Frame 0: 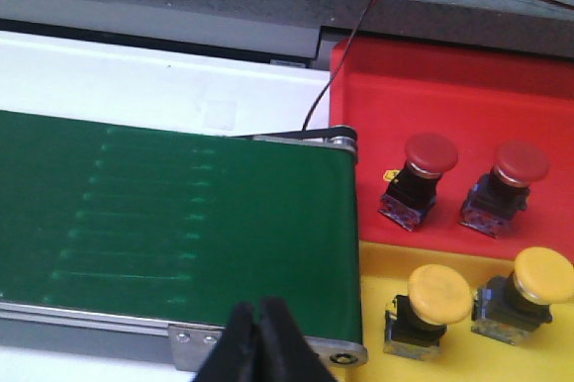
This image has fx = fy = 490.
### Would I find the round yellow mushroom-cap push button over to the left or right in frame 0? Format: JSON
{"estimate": "right"}

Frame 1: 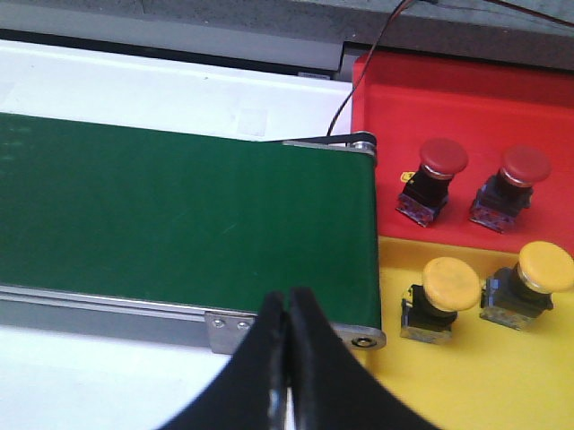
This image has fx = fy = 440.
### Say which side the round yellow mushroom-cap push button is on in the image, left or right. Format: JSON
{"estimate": "right"}

